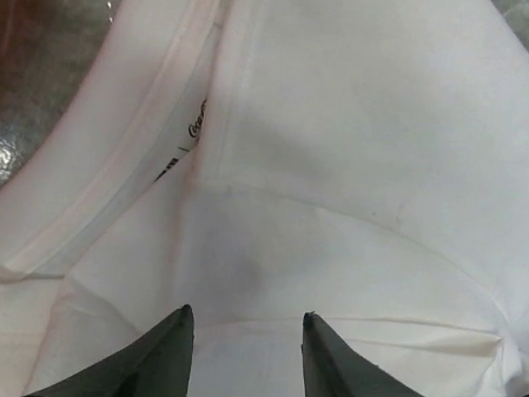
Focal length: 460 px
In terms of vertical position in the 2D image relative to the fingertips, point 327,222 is further up.
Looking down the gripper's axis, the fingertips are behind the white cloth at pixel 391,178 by 9 centimeters.
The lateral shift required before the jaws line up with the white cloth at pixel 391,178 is 6 centimeters right.
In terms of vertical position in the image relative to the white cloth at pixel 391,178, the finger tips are further down.
